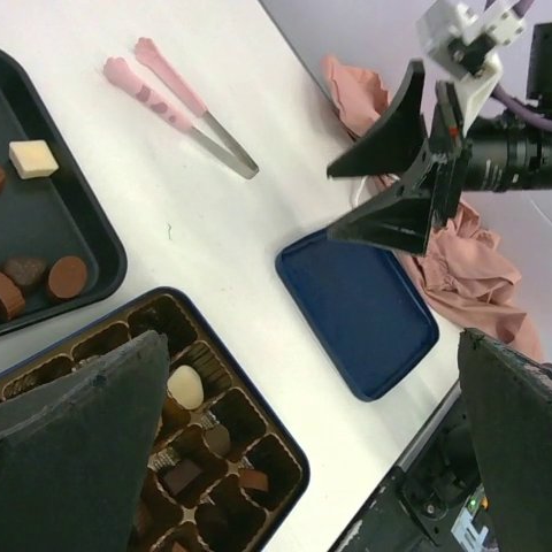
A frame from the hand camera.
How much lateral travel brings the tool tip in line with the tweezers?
left: 19.0 centimetres
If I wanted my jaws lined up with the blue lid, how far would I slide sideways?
right: 3.5 centimetres
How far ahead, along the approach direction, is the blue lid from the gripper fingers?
approx. 28.6 centimetres
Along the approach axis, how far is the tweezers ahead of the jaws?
approx. 38.0 centimetres
